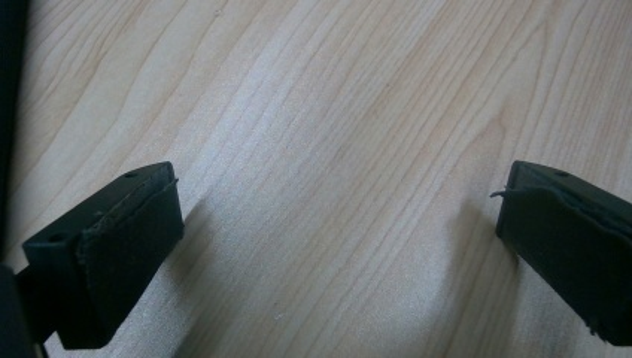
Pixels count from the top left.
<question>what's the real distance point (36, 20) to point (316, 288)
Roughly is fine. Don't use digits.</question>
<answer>Fifteen centimetres.</answer>
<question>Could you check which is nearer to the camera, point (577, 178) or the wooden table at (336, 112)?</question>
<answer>Point (577, 178).</answer>
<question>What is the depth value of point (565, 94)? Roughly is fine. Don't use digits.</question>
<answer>Twelve centimetres.</answer>
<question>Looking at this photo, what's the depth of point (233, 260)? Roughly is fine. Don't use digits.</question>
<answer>Ten centimetres.</answer>
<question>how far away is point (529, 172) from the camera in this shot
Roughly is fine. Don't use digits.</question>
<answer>Eight centimetres.</answer>
